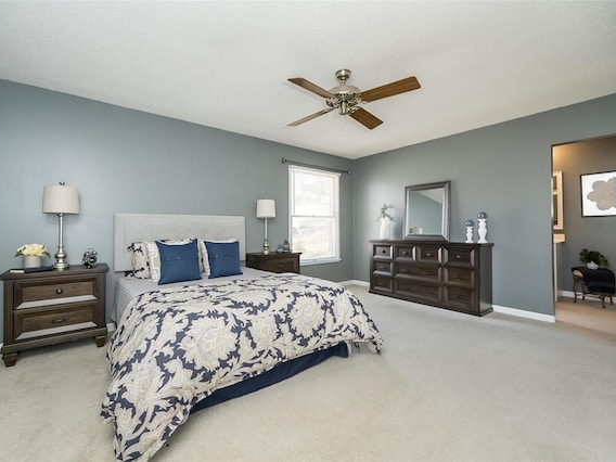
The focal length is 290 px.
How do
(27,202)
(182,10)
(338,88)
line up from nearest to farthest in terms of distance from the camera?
(182,10) → (338,88) → (27,202)

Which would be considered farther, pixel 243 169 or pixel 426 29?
pixel 243 169

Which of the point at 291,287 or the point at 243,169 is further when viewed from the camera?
the point at 243,169

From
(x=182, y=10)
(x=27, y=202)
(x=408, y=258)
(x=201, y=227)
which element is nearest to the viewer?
(x=182, y=10)

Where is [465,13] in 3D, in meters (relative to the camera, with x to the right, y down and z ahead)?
(1.08, -1.50, 2.07)

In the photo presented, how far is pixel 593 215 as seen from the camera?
4948 millimetres

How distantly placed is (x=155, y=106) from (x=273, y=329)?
10.1 ft

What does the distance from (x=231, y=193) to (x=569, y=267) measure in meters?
5.82

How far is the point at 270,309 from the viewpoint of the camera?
217 cm

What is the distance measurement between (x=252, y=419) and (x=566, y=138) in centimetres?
469

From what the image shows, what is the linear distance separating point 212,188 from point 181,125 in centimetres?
93

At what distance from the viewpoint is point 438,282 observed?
4.48 m

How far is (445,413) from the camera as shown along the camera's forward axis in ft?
6.26

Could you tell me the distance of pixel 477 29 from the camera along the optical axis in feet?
7.35

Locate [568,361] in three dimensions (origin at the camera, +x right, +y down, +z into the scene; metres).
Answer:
(2.31, 1.16, 2.70)

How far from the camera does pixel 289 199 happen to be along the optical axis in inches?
203

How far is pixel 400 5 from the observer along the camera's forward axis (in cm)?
197

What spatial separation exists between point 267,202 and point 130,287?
2.27 m

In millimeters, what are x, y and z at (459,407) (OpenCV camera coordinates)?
(996, 1170, 1982)

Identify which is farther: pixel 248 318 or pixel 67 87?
pixel 67 87

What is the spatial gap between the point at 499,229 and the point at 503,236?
12 centimetres

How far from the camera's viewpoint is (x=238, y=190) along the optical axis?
4.49 metres

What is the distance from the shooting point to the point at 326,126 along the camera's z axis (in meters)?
4.26
